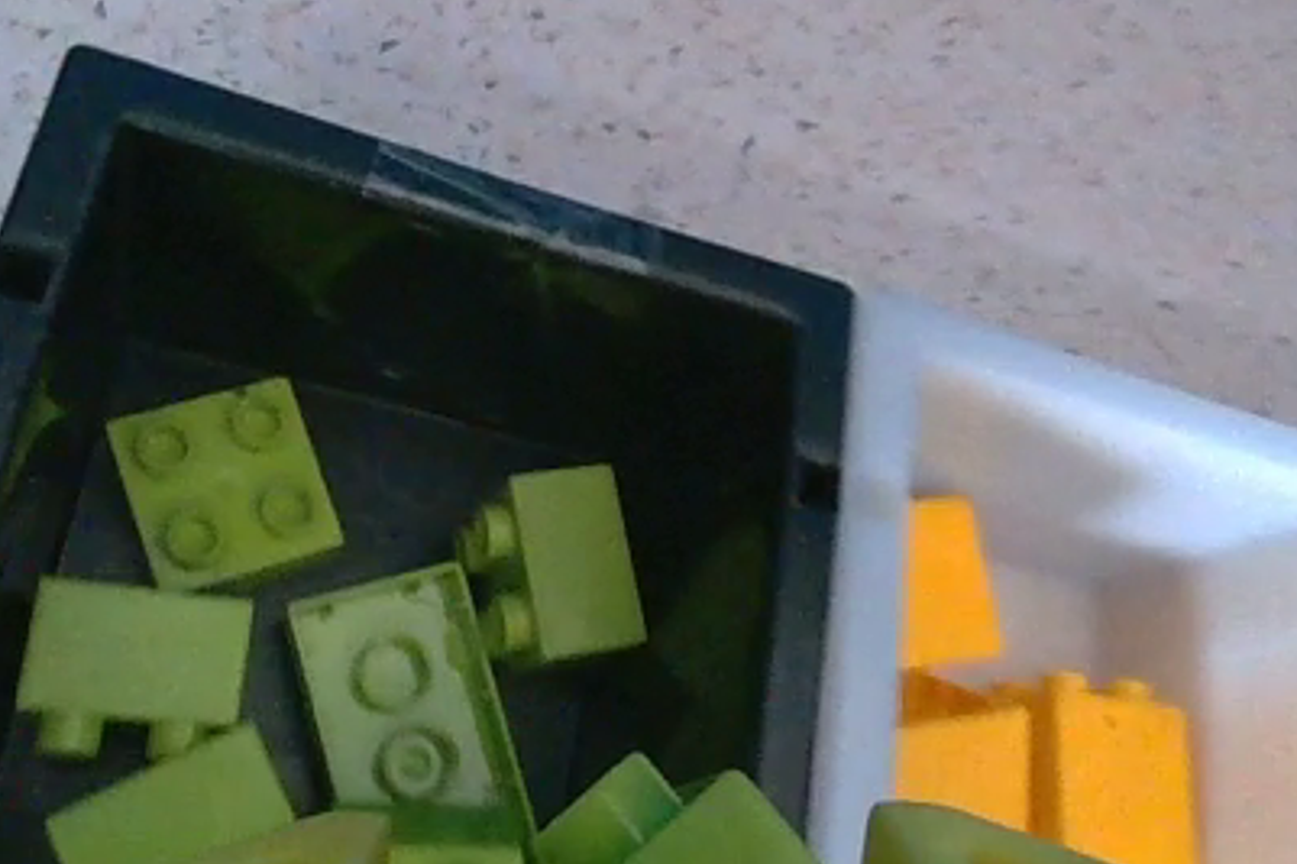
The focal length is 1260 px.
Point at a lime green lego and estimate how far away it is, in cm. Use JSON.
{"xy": [218, 467], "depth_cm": 21.3}
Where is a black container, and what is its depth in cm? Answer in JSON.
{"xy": [470, 328], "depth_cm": 21.0}
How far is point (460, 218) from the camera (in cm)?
18.1
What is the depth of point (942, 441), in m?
0.223
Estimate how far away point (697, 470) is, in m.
0.218
